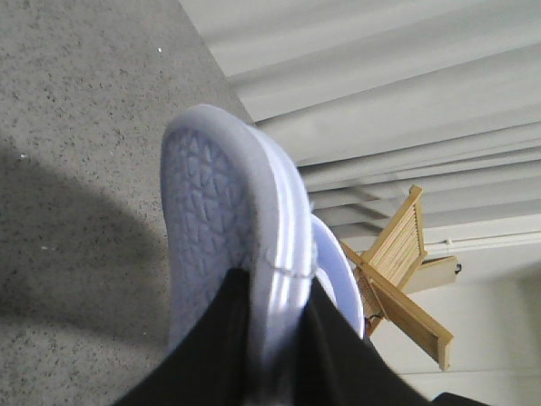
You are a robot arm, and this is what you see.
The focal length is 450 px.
Operator: Say the depth of the point at (516, 301). Use cm.
Robot: 170.6cm
Operator: Say the depth of the point at (385, 74). Use cm.
Robot: 68.2cm
Operator: Say the depth of the point at (106, 322). Use cm.
Robot: 35.2cm
Operator: Say the depth of the point at (64, 181). Use cm.
Robot: 32.6cm
Operator: Say the depth of the point at (284, 206). Use cm.
Robot: 10.4cm
